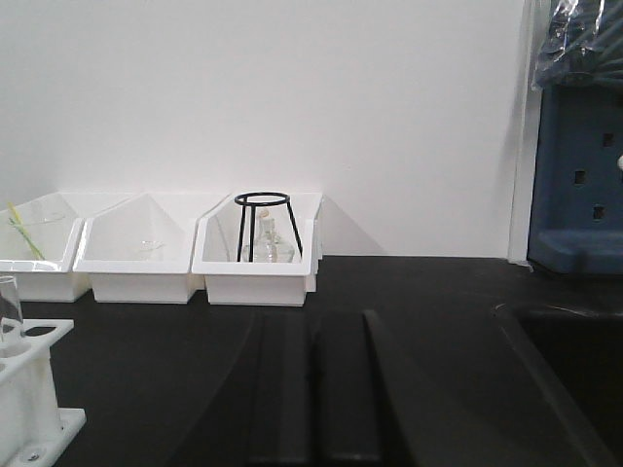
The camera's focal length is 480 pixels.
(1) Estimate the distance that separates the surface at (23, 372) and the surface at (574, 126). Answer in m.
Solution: 0.761 m
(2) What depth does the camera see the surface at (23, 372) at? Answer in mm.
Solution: 359 mm
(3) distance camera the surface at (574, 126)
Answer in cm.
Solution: 73.6 cm
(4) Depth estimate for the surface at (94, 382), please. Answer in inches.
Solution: 19.1 in
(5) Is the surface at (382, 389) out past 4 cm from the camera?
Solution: Yes
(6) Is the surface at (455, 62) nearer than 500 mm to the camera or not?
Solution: No
